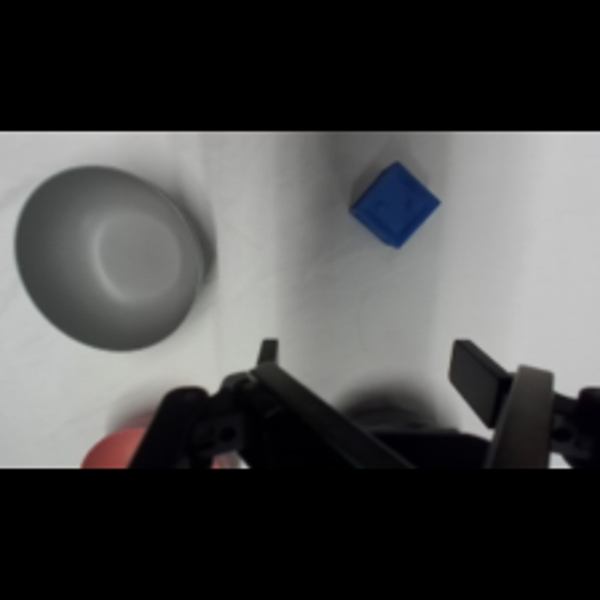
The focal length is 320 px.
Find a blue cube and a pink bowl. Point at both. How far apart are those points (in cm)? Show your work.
Blue cube: pixel (395, 204), depth ≈ 29.4 cm
Pink bowl: pixel (121, 448), depth ≈ 39.9 cm
Offset across the image ≈ 40.8 cm
Depth offset = 39.9 − 29.4 = 10.5 cm
Straight-line distance = √(offset across the image² + depth offset²) = √(40.8² + 10.5²) = 42.1 cm
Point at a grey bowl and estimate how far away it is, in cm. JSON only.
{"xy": [111, 258], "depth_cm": 35.7}
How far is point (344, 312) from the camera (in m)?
0.370
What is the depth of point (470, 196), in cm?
33.5
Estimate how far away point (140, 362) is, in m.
0.393
